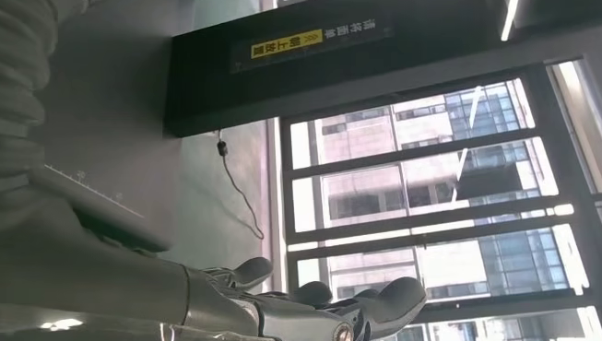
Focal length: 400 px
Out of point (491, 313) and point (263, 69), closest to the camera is point (263, 69).
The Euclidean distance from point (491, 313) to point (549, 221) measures 0.63 m.
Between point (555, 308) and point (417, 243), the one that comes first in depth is point (555, 308).
